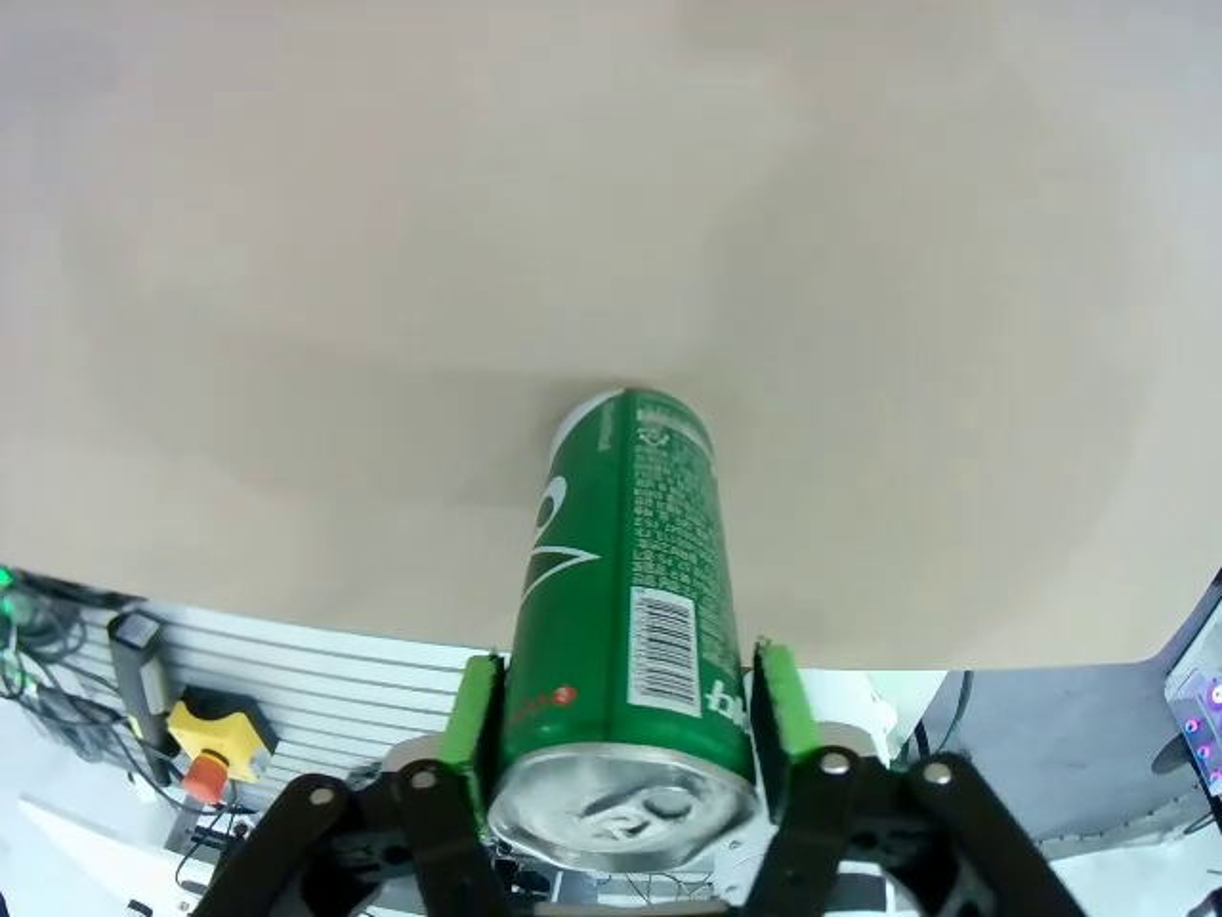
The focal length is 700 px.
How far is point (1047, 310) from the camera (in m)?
0.189
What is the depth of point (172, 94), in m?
0.161
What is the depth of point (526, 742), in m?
0.105
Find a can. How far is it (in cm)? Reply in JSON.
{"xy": [625, 740], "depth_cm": 10.1}
